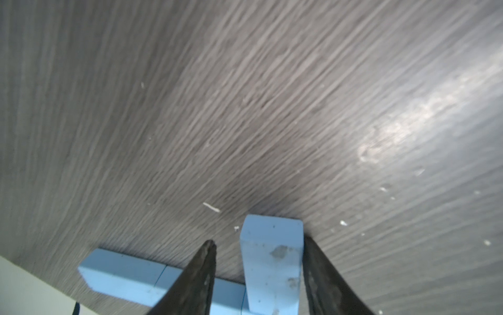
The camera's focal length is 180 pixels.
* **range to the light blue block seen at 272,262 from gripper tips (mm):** 16
